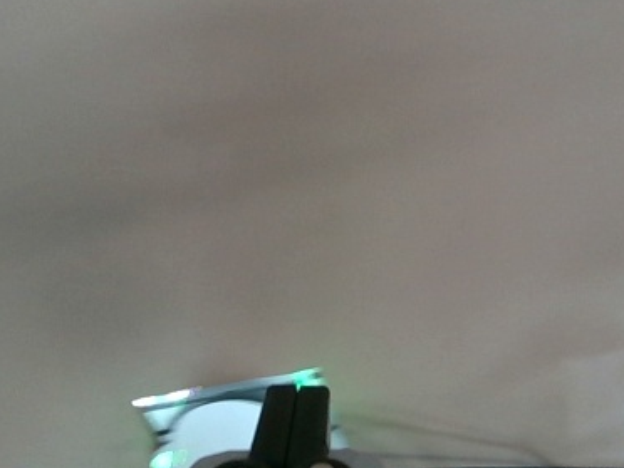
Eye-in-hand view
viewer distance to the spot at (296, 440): 5.4 inches
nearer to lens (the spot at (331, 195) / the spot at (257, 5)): the spot at (257, 5)
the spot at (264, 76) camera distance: 19.8 inches
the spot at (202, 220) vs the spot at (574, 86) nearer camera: the spot at (574, 86)
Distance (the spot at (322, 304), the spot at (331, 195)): 4.7 inches
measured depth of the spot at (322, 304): 24.6 inches
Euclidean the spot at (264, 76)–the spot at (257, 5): 2.2 inches
